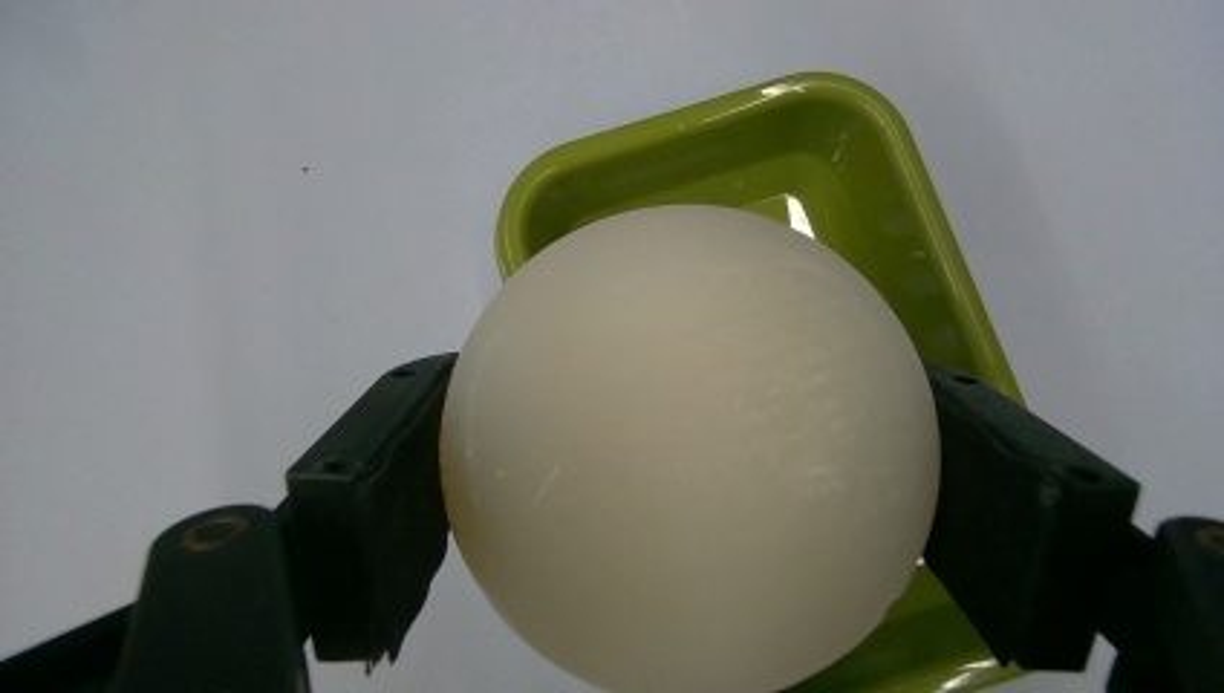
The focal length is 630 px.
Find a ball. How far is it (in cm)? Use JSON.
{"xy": [691, 431], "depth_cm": 7.1}
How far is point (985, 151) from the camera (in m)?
0.168
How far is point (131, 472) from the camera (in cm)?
16.8
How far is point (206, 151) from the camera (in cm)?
18.3
